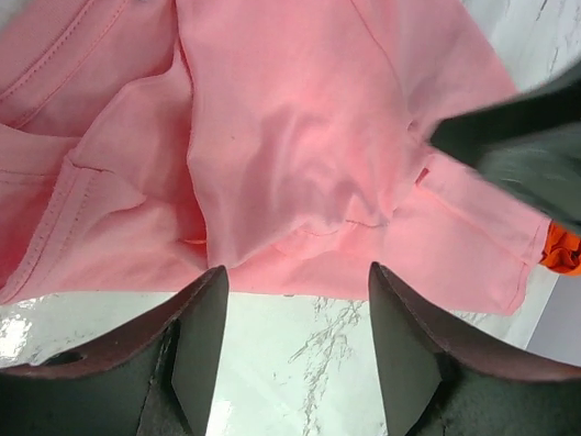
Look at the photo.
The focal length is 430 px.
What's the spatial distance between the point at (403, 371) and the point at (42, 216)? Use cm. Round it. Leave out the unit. 12
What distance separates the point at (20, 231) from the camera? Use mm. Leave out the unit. 150
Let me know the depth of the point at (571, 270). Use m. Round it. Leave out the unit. 0.59
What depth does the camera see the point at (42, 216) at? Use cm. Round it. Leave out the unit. 14
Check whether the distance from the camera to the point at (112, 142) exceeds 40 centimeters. No
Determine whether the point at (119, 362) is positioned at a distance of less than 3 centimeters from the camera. No
